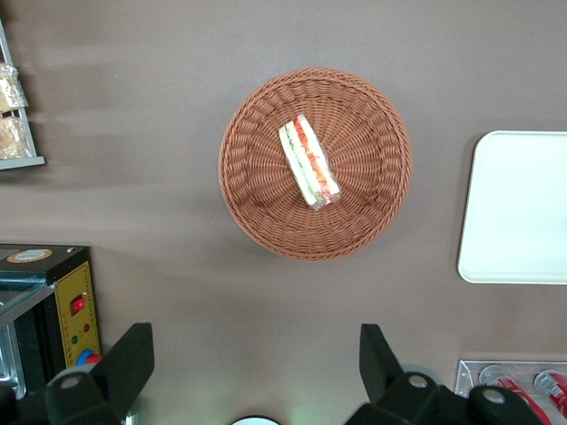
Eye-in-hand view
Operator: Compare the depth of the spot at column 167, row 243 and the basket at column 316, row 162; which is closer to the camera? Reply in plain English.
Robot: Of the spot at column 167, row 243 and the basket at column 316, row 162, the one in front from the camera's view is the basket at column 316, row 162.
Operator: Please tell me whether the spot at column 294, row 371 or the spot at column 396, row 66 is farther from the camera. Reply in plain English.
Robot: As for the spot at column 294, row 371 and the spot at column 396, row 66, the farther away is the spot at column 294, row 371.
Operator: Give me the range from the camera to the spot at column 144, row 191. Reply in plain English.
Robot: The estimated depth of the spot at column 144, row 191 from the camera is 0.606 metres.
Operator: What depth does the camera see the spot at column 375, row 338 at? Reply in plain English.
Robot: The z-distance from the camera to the spot at column 375, row 338 is 0.130 metres.
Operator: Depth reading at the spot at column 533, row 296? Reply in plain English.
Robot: The scene depth at the spot at column 533, row 296 is 0.636 metres.
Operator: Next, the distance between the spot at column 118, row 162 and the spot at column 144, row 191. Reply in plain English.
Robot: The distance of the spot at column 118, row 162 from the spot at column 144, row 191 is about 0.064 metres.
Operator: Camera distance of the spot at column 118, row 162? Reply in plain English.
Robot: The camera sees the spot at column 118, row 162 at a depth of 0.595 metres.
